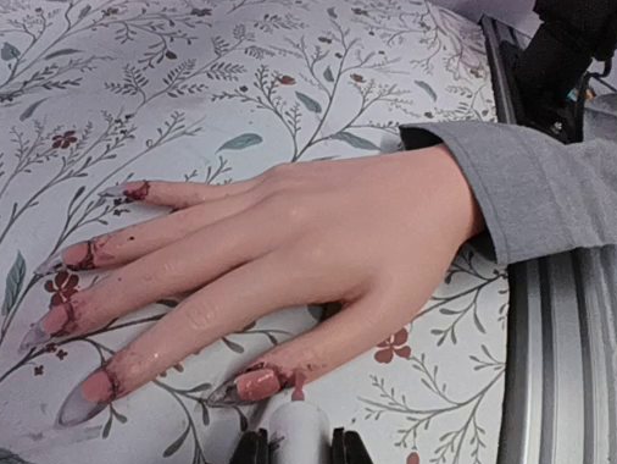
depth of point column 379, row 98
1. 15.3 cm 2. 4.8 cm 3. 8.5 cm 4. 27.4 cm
4
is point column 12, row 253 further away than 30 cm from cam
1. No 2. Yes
1
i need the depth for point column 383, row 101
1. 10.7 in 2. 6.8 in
1
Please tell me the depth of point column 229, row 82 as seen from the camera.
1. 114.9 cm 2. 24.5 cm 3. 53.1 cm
2
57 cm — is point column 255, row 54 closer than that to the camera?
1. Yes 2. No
1
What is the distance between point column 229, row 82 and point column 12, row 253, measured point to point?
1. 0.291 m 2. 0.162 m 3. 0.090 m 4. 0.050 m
2
